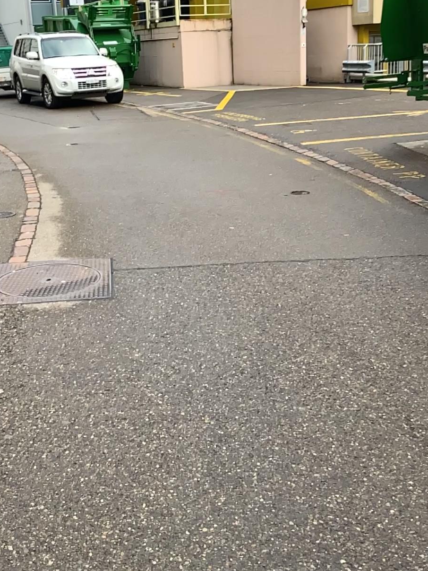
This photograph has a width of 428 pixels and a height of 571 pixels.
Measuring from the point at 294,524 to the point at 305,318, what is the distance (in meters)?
1.78

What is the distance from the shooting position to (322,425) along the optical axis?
123 inches

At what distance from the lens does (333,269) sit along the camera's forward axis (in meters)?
4.91

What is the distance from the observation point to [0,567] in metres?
2.33

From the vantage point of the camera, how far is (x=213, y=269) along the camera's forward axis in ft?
16.1

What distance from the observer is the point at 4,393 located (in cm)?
338

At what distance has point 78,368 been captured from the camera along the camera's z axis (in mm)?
3624

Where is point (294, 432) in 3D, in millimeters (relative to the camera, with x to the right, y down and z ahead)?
(322, 585, 3072)

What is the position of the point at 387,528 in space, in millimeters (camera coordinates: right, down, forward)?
(554, 776, 2498)

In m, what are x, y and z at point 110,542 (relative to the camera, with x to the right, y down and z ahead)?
(-0.33, 0.81, 2.44)

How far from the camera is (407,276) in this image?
15.9 ft

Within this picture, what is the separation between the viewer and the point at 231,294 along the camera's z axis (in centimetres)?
451

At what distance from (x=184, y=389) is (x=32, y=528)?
3.51ft

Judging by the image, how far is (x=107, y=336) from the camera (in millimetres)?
3970
